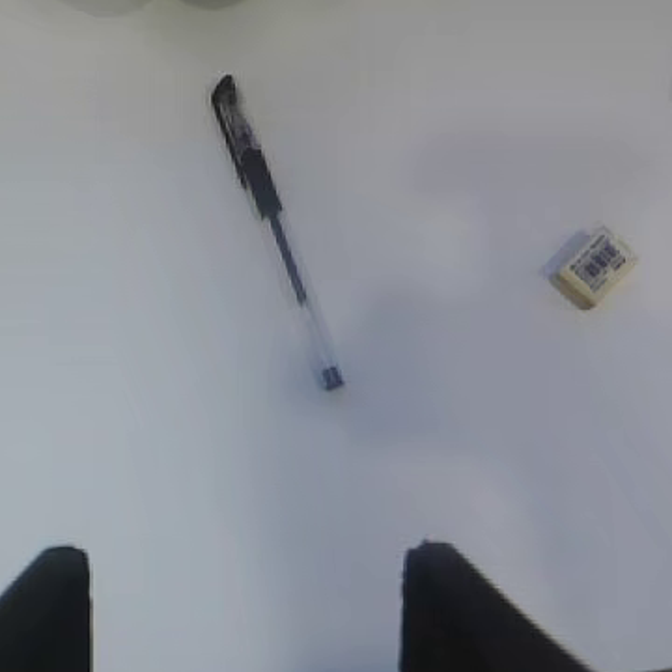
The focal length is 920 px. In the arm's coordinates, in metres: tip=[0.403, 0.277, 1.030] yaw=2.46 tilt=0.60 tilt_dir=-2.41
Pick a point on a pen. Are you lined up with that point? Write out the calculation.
Pen: at (238, 133)
Where the gripper would land, going straight down: (171, 586)
Error right in the picture: about 0.024 m
Error up in the picture: about 0.199 m
Picture right, in the arm's axes = (cos(yaw), sin(yaw)) = (cos(2.46), sin(2.46)) = (-0.777, 0.630)
Picture up, in the arm's axes = (-sin(yaw), cos(yaw)) = (-0.630, -0.777)
Move = error right * picture right + error up * picture up = 0.024 * (-0.777, 0.630) + 0.199 * (-0.630, -0.777) = (-0.144, -0.140) m
Goal = tip + move = (0.403, 0.277) + (-0.144, -0.140) = (0.259, 0.137) m
Distance to move = sqrt((-0.144)^2 + (-0.140)^2) = 0.201 m
Lined up (within 0.02 m)? 0.201 >= 0.02, so no
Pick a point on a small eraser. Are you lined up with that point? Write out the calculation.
Small eraser: at (602, 260)
Where the gripper would land, going straight down: (171, 586)
Error right in the picture: about 0.187 m
Error up in the picture: about 0.144 m
Picture right, in the arm's axes = (cos(yaw), sin(yaw)) = (cos(2.46), sin(2.46)) = (-0.777, 0.630)
Picture up, in the arm's axes = (-sin(yaw), cos(yaw)) = (-0.630, -0.777)
Move = error right * picture right + error up * picture up = 0.187 * (-0.777, 0.630) + 0.144 * (-0.630, -0.777) = (-0.236, 0.006) m
Goal = tip + move = (0.403, 0.277) + (-0.236, 0.006) = (0.167, 0.283) m
Distance to move = sqrt((-0.236)^2 + 0.006^2) = 0.236 m
Lined up (within 0.02 m)? 0.236 >= 0.02, so no
